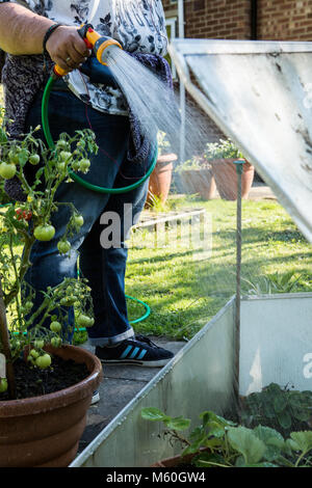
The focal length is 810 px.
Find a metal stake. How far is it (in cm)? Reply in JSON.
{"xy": [238, 273], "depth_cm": 232.6}
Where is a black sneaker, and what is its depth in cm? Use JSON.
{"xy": [135, 353], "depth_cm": 303.2}
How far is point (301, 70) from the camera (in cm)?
173.7
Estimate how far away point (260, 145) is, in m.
1.573
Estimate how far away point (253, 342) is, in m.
2.282
